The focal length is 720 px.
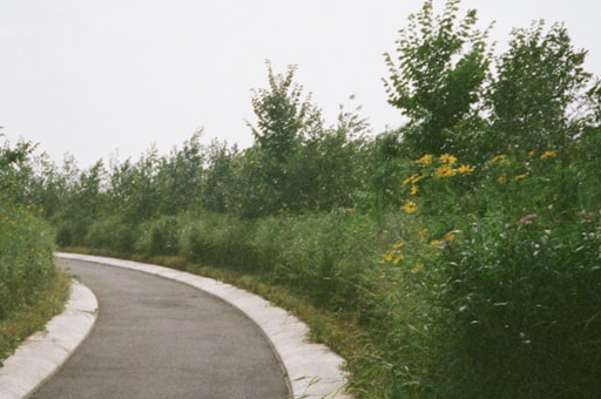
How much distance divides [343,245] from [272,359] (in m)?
3.96

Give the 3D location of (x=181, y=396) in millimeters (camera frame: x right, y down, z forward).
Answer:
(-1352, 2243, 7994)

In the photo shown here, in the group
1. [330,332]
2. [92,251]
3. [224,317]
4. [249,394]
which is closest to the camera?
[249,394]

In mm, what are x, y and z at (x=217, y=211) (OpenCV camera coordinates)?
(-3105, 470, 26641)

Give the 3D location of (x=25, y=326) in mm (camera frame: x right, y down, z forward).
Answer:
(-4203, 1953, 10433)

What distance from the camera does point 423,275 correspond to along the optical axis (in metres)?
6.56

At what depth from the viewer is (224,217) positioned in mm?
23730

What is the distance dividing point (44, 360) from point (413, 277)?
5.01 meters

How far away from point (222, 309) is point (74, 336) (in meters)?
4.12

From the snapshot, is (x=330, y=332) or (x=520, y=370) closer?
(x=520, y=370)

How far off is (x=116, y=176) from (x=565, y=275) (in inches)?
1181

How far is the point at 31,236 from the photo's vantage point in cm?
1431

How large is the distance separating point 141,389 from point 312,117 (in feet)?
55.3

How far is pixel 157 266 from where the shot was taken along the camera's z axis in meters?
23.6

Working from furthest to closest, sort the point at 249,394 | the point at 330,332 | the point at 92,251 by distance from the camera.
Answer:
the point at 92,251 → the point at 330,332 → the point at 249,394

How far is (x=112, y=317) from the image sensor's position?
1324 centimetres

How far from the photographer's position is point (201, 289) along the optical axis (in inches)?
697

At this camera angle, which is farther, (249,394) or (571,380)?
(249,394)

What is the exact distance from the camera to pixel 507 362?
15.6 feet

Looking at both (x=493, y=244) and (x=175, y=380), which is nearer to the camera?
(x=493, y=244)

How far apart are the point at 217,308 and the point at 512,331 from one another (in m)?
10.6

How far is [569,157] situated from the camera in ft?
32.0

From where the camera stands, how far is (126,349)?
34.2 feet
